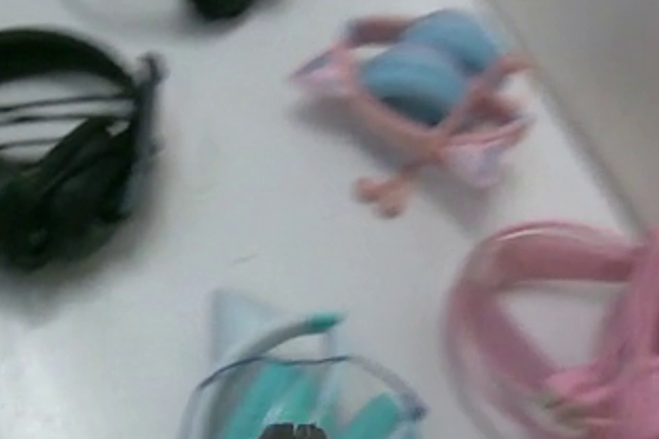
How far away does the ear cup at 415,79 sit from the point where this was shot?
Answer:
About 595 mm.
How wide is the ear cup at 415,79 from the gripper's point of view?
Answer:
About 68 mm.
In the actual world, the ear cup at 415,79 is how far from the black headphones at 28,212?
Answer:
About 286 mm.
In this picture, how far from the camera is the black headphones at 28,212?
Answer:
About 485 mm.
